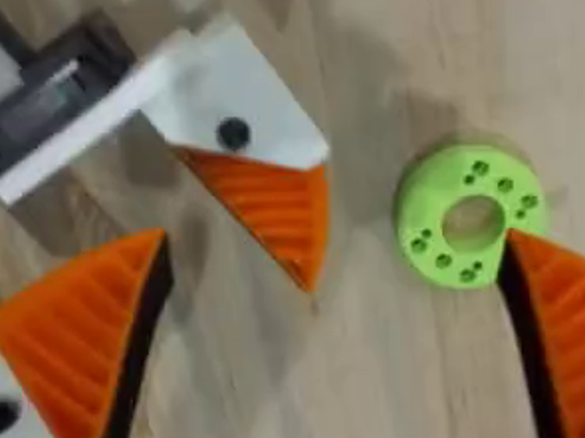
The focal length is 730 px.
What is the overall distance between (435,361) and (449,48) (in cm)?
20.4

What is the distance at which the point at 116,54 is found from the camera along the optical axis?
225mm

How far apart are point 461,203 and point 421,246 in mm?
36

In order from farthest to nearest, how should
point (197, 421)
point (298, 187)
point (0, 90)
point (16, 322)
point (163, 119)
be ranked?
point (197, 421) → point (298, 187) → point (163, 119) → point (0, 90) → point (16, 322)

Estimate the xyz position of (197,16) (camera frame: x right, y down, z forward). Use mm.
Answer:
(-51, -109, 394)

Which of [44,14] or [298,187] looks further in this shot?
[44,14]

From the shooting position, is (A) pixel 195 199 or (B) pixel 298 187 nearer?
(B) pixel 298 187

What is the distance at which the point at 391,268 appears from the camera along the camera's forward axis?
1.485ft

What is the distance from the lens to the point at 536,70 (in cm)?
41.5

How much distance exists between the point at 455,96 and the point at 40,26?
0.231 metres

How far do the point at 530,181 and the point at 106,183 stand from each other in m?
0.246

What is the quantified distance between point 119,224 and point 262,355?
0.124 m

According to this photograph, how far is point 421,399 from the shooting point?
487 mm

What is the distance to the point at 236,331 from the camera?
0.462 m

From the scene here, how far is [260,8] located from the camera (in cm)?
39.4

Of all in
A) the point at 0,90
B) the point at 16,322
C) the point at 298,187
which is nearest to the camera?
the point at 16,322

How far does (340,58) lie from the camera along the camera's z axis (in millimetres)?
406

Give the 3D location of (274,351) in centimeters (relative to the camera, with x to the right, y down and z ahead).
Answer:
(-1.1, 8.6, 46.8)

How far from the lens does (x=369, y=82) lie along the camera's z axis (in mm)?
412

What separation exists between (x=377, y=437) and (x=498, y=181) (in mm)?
197

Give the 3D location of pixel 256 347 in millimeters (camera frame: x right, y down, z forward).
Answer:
(-23, 83, 467)

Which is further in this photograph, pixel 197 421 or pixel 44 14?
pixel 197 421

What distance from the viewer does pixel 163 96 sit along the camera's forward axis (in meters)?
0.230
